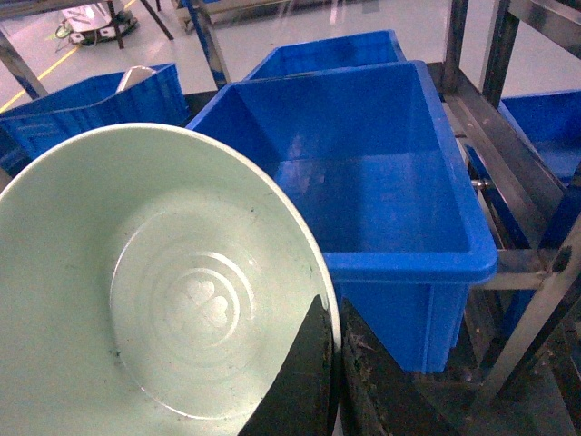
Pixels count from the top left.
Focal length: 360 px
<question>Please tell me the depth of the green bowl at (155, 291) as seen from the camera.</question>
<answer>Roughly 14.0 cm</answer>
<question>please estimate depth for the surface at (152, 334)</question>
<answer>Roughly 14.0 cm</answer>
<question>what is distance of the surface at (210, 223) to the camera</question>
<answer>Roughly 13.1 cm</answer>
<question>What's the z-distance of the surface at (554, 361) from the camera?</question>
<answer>Roughly 71.1 cm</answer>
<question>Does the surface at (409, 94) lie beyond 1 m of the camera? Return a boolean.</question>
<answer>False</answer>
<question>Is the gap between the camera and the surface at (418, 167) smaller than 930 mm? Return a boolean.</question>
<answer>True</answer>
